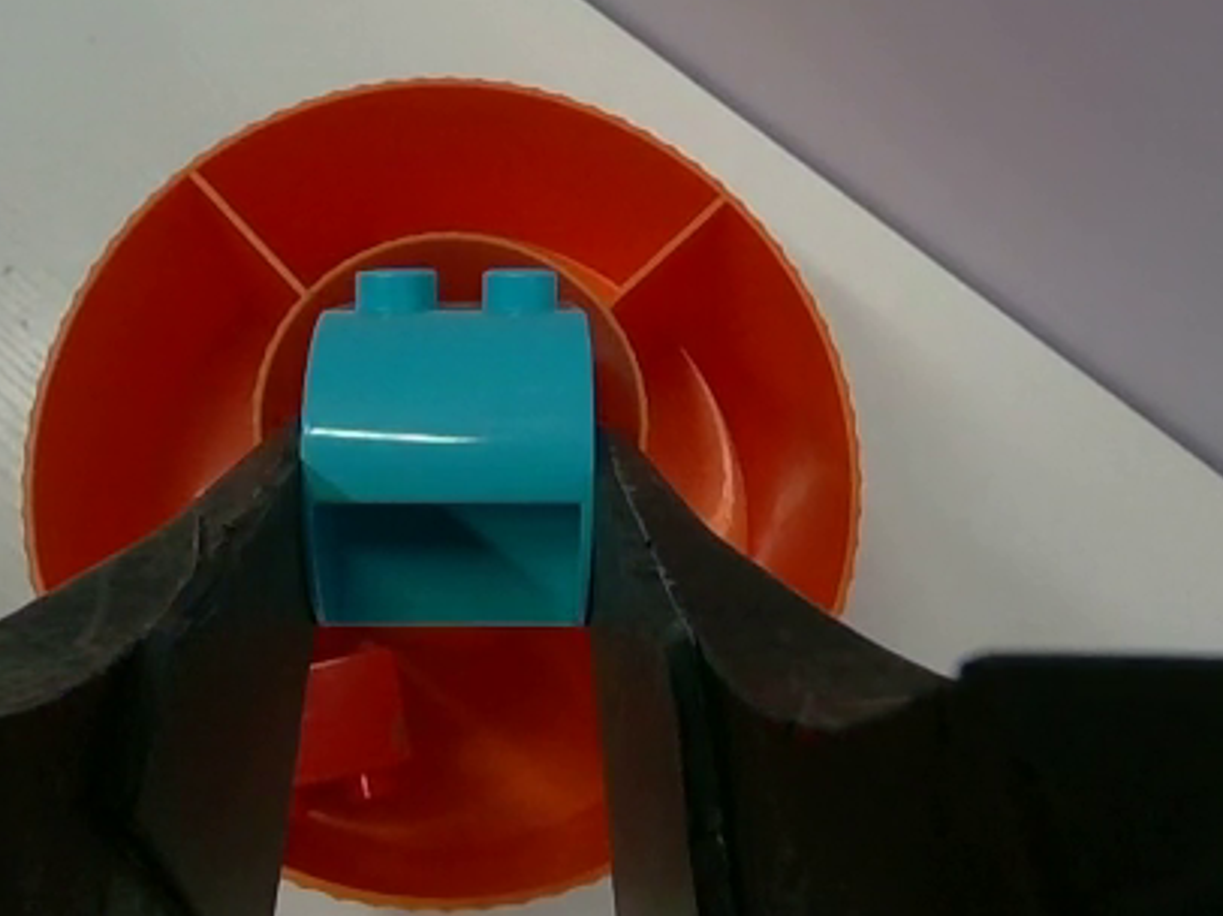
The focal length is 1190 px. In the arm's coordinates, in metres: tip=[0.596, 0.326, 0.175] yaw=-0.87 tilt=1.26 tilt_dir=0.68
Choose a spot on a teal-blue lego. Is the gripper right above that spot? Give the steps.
Teal-blue lego: pixel (447, 465)
Spot straight below the gripper: (452, 454)
Error right in the image ≈ -0.001 m
Error up in the image ≈ -0.004 m
Image right, in the arm's axes = (cos(yaw), sin(yaw)) = (cos(-0.87), sin(-0.87)) = (0.645, -0.764)
Image up, in the arm's axes = (-sin(yaw), cos(yaw)) = (0.764, 0.645)
Move = error right × image right + error up × image up = -0.001 × (0.645, -0.764) + (-0.004) × (0.764, 0.645) = (-0.004, -0.002) m
Goal = tip + move = (0.596, 0.326) + (-0.004, -0.002) = (0.592, 0.324) m
Length of the move = √((-0.004)² + (-0.002)²) = 0.004 m
Lined up (within 0.02 m)? 0.004 < 0.02, so yes
